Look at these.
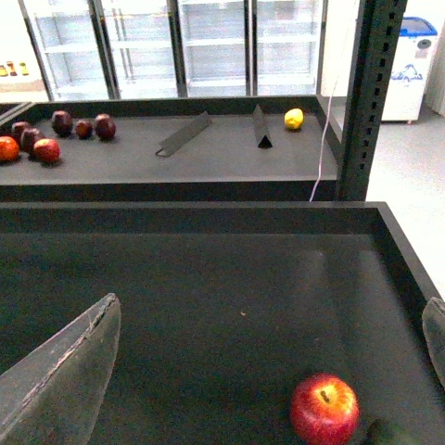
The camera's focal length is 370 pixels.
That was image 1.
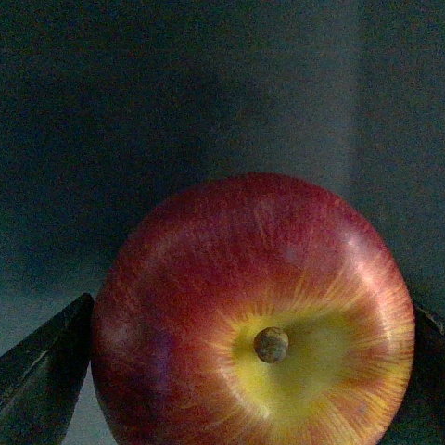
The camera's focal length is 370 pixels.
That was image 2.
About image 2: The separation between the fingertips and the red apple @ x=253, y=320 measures 0.028m.
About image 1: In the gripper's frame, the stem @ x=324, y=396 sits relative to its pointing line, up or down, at 0.316m down.
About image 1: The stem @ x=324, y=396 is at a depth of 0.428m.
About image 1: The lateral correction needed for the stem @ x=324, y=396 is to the right.
